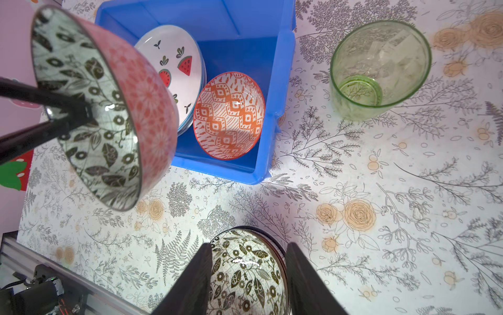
Along the approach direction, how far is the bowl @ (x=229, y=109) past the fingertips? Give it in centimetres. 24cm
For alignment with the bowl @ (x=229, y=109), would you move the gripper left or right? left
